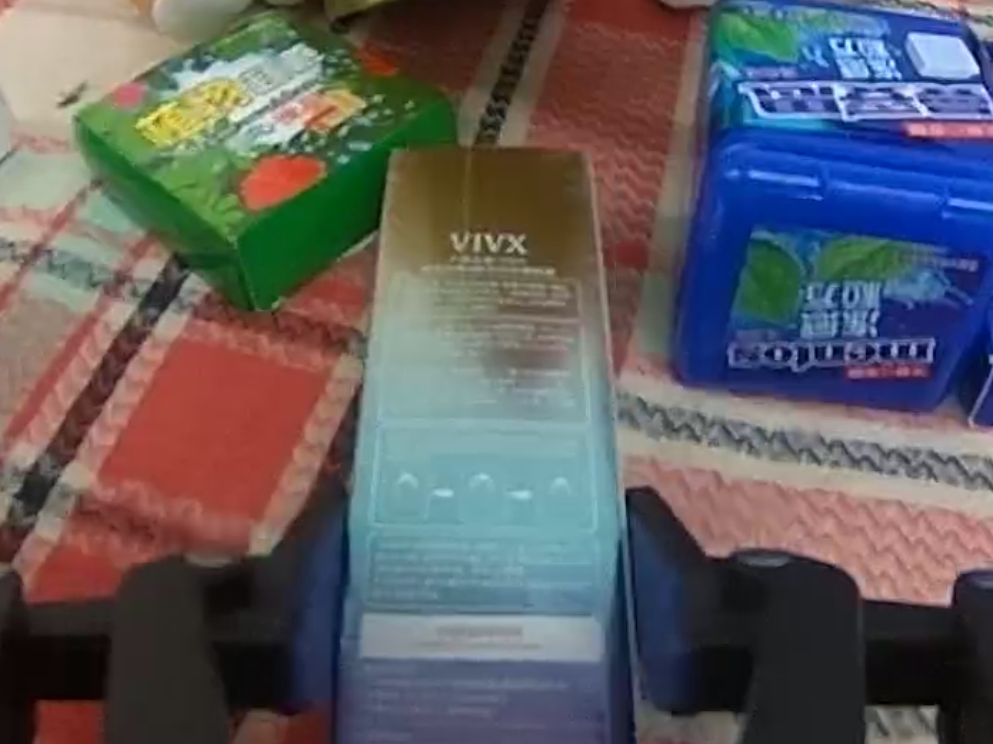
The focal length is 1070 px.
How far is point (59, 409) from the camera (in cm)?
18.8
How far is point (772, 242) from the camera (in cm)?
16.2
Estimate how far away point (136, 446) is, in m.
0.18
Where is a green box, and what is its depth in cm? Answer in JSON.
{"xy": [250, 150], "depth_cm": 21.1}
